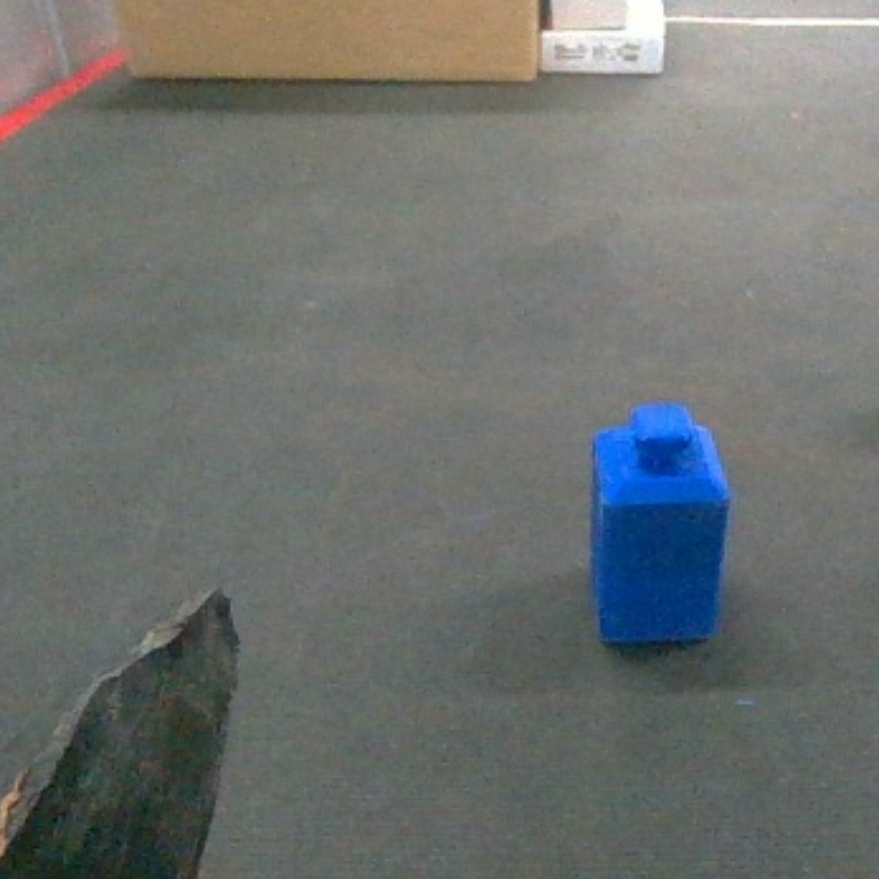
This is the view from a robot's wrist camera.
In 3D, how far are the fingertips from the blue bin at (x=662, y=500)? That's about 262 mm.
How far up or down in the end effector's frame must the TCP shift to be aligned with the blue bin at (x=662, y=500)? You'd move 144 mm down.
